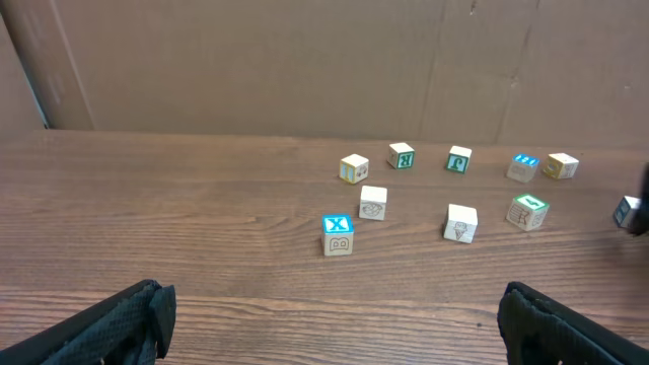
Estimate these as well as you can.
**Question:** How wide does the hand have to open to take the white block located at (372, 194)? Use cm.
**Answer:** Probably around 3.0 centimetres.

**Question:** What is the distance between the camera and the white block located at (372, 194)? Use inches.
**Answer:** That's 15.7 inches.

